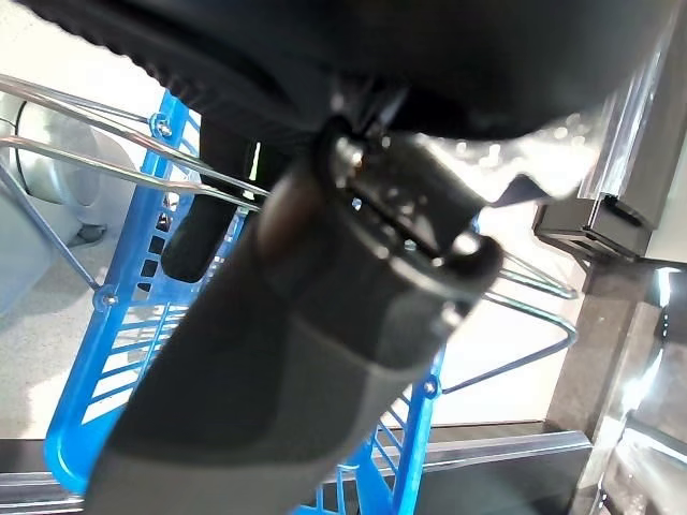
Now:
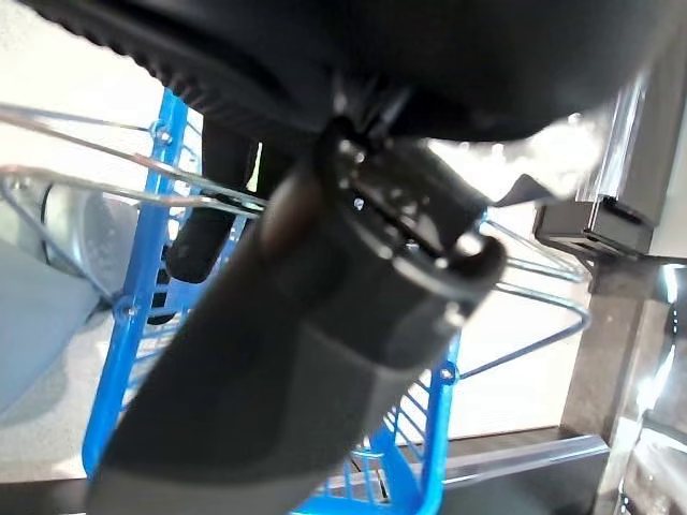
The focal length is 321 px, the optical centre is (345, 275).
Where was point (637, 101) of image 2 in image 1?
[645, 102]
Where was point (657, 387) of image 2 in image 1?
[643, 389]
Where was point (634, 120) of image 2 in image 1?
[641, 121]
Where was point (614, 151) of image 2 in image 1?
[618, 151]
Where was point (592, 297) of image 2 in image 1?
[585, 297]
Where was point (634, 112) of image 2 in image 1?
[642, 113]
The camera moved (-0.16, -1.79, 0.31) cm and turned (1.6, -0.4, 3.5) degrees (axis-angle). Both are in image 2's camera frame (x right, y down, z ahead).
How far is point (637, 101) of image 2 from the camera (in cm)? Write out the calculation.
Match in image 1: (645, 102)
Lens distortion: too large to triangulate
Depth by eye ≈ 66.6 cm
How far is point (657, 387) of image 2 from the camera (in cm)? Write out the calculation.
Match in image 1: (643, 389)
Lens distortion: small
Corrected for the turn = (643, 389) rotated by (-1.6, 0.4, -3.5) degrees = (657, 381)
Shift in y = 381 − 387 = -6 px, too small to triangulate
Depth by eye ≈ 95.6 cm
